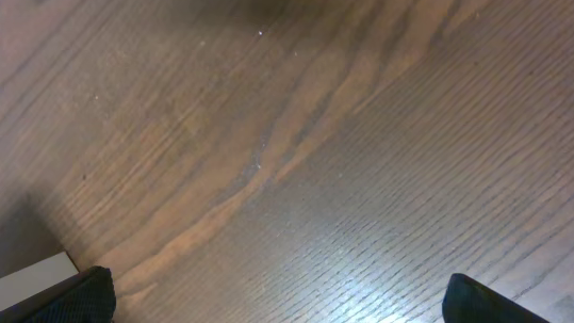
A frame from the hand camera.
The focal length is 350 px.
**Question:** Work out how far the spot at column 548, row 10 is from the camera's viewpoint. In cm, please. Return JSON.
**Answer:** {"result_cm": 21.9}

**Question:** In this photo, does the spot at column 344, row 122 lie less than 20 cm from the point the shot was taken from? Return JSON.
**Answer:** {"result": false}

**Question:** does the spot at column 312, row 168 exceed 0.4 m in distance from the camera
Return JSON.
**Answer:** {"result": false}

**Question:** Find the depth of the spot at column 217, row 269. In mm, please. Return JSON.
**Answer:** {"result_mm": 277}

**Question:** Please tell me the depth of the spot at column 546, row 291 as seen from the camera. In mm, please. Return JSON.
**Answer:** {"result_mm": 231}

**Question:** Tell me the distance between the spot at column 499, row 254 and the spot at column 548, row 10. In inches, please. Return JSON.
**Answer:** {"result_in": 6.2}

